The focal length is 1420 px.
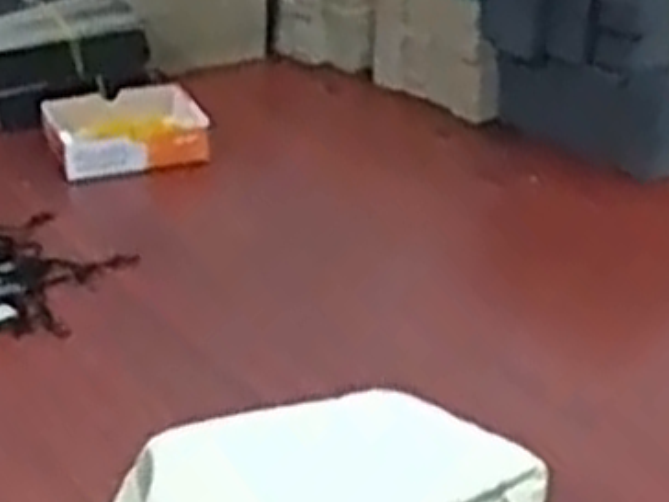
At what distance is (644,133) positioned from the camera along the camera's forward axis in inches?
39.76

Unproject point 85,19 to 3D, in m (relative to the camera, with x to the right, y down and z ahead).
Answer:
(-0.205, -0.190, 1.158)

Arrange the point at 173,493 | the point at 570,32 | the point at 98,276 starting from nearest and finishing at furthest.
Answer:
the point at 173,493, the point at 98,276, the point at 570,32

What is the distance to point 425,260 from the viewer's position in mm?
1025

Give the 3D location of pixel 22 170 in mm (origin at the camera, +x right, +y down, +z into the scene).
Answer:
(-234, -61, 1054)

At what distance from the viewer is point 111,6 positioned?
46.54 inches

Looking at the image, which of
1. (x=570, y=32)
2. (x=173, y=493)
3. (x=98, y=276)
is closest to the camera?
(x=173, y=493)

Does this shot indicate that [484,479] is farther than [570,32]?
No

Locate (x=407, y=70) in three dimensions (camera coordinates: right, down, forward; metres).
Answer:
(0.059, -0.149, 1.195)

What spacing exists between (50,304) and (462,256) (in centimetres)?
32.1

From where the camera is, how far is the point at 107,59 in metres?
1.11

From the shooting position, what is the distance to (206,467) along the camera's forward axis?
513 mm

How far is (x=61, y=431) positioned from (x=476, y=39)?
1.474ft

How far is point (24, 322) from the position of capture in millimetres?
816

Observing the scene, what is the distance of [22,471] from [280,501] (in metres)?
0.42

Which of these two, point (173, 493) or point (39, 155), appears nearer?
point (173, 493)

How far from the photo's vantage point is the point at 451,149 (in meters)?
1.04

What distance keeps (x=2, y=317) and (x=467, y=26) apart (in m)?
0.47

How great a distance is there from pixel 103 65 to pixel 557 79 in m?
0.35

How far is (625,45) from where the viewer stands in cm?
97.7

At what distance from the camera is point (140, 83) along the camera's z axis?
3.698ft

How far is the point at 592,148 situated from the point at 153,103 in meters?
0.33

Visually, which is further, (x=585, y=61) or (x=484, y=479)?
(x=585, y=61)
